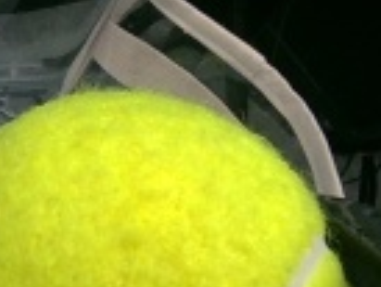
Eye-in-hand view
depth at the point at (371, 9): 152.2 centimeters
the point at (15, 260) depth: 6.7 centimeters
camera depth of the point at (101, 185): 7.1 centimeters
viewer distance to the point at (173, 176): 7.4 centimeters
